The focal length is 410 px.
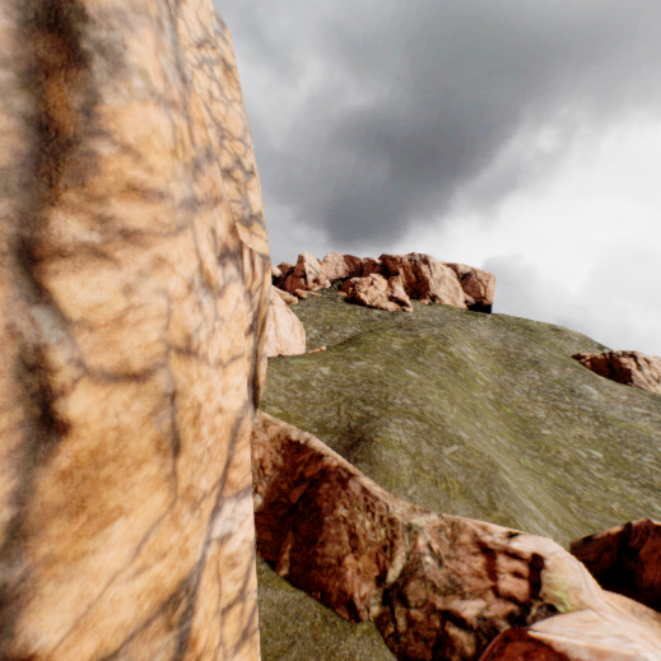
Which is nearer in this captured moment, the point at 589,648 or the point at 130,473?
the point at 130,473

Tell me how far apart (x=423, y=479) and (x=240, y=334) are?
478 inches

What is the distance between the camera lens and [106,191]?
11.5 ft

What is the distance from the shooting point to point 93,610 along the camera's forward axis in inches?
157

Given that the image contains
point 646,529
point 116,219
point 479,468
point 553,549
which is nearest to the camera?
point 116,219

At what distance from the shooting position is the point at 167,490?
4.59 metres

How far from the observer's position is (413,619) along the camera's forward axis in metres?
9.69

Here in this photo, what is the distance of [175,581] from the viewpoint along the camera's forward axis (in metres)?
4.96

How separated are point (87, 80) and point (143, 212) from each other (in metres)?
1.07

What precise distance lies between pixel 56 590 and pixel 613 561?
16.0 meters

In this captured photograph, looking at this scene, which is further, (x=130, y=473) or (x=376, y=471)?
(x=376, y=471)

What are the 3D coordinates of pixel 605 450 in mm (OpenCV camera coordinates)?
(20657, 8907, 29800)

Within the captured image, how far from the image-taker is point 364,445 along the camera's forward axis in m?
17.3

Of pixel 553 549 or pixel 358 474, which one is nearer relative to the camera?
pixel 553 549

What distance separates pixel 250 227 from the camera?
8.14 m

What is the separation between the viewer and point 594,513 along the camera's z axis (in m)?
19.6

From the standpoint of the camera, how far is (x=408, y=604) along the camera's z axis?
10041mm

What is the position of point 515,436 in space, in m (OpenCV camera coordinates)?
(12.86, 7.26, 27.90)

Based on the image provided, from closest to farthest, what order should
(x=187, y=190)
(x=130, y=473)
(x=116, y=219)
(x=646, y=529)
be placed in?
(x=116, y=219) → (x=130, y=473) → (x=187, y=190) → (x=646, y=529)

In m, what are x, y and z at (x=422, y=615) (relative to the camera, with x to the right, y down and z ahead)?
(2.16, 6.57, 9.68)

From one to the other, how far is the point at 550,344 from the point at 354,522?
6824 centimetres

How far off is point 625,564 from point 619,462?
1850 centimetres

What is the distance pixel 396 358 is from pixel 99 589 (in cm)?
2921
